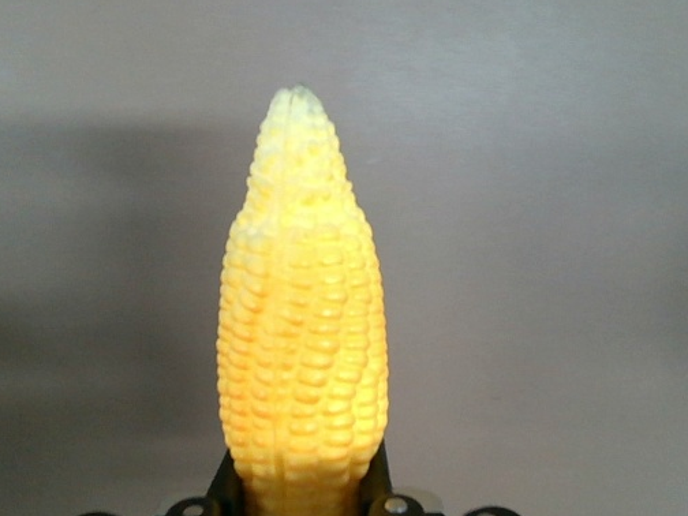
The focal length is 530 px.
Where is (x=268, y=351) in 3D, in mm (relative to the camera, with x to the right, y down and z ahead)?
(-16, 20, 114)

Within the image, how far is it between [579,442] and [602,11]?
28.1 centimetres

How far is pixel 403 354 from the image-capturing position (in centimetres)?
34.0

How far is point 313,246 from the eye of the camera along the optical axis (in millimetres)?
113

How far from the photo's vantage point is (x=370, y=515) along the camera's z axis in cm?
11.2

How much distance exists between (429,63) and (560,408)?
0.805 ft

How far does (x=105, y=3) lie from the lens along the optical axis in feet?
0.899

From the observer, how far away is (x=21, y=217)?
0.298 meters

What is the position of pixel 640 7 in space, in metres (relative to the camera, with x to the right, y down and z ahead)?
(0.167, -0.141, 0.298)

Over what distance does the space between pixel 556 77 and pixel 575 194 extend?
71mm

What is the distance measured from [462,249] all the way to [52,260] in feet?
0.797

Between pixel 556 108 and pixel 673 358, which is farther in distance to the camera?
pixel 673 358

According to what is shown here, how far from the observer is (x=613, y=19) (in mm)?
298

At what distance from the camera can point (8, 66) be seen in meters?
0.277

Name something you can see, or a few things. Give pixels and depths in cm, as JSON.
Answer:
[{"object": "corn", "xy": [303, 335], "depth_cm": 11.2}]

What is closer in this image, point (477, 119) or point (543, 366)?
point (477, 119)

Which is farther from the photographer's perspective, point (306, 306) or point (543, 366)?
point (543, 366)

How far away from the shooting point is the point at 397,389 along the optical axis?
34.7 cm
